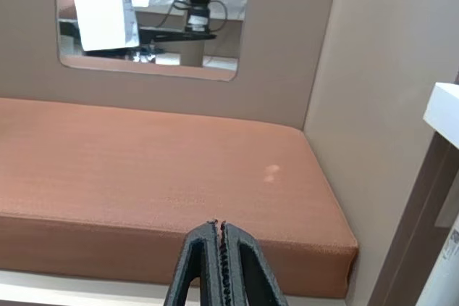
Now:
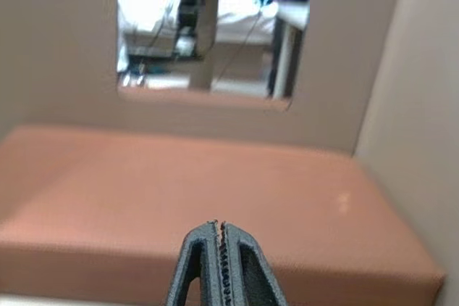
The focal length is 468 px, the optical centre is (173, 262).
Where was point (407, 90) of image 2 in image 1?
[343, 57]
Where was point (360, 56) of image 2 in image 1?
[305, 23]
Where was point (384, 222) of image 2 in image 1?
[308, 192]
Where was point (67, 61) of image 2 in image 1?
[6, 28]
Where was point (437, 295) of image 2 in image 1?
[352, 267]
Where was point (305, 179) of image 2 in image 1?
[241, 150]
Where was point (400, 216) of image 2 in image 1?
[329, 187]
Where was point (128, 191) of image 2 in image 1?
[51, 159]
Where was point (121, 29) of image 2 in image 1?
out of view
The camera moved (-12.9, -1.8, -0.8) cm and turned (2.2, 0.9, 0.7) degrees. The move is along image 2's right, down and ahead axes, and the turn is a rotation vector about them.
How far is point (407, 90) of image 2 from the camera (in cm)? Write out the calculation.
Match in image 1: (343, 57)
Lens distortion: small
With the camera's turn undone = (343, 57) rotated by (-2.2, -0.9, -0.7) degrees = (330, 77)
Parallax in x = 330 - 407 = -77 px
Pixels from centre = 330 - 173 = 157 px
Depth = (focal length * move right - pixels from centre * move ahead) / parallax = (468 * (-12.9) - 157 * (-0.8)) / (-77) = (-6037.2 - (-125.6)) / (-77) = -5911.6 / (-77) = 76.8 cm
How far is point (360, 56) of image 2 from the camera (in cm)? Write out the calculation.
Match in image 1: (305, 23)
Lens distortion: small
With the camera's turn undone = (305, 23) rotated by (-2.2, -0.9, -0.7) degrees = (292, 45)
Parallax in x = 292 - 360 = -68 px
Pixels from centre = 292 - 173 = 119 px
Depth = (focal length * move right - pixels from centre * move ahead) / parallax = (468 * (-12.9) - 119 * (-0.8)) / (-68) = (-6037.2 - (-95.2)) / (-68) = -5942 / (-68) = 87.4 cm
